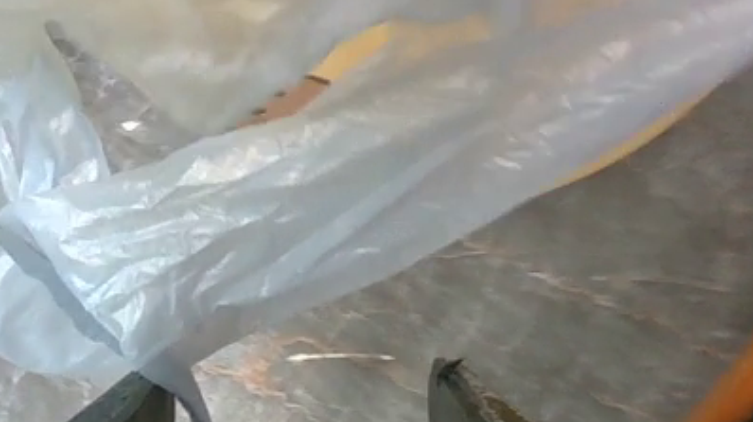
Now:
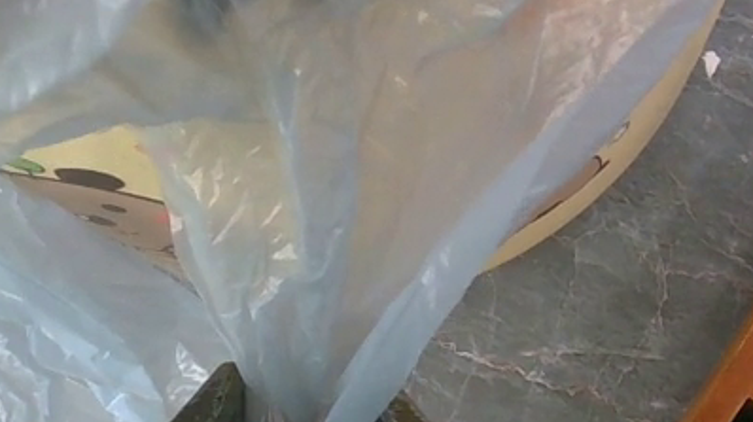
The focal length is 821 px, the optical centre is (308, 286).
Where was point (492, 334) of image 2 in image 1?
[566, 257]
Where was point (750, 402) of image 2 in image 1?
out of view
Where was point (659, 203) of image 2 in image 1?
[741, 142]
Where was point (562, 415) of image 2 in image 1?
[628, 338]
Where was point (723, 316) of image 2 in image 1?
out of view
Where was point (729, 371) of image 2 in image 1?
out of view
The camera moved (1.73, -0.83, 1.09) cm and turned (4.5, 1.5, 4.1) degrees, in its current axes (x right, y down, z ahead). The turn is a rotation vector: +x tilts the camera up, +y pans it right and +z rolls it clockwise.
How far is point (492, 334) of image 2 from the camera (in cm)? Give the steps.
Match in image 1: (566, 257)
Lens distortion: small
Corrected for the turn = (566, 257) rotated by (-4.5, -1.5, -4.1) degrees = (542, 304)
Parallax in x = 542 − 492 = 50 px
Pixels from centre = 542 − 308 = 234 px
Depth = (focal length × move right − pixels from centre × move ahead) / parallax = (821 × 1.73 − 234 × 1.09) / 50 = (1420.33 − 255.06) / 50 = 1165.27 / 50 = 23.3 cm
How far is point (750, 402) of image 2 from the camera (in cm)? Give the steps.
Match in image 1: out of view, so can't triangulate
Estimated depth ≈ 16.6 cm
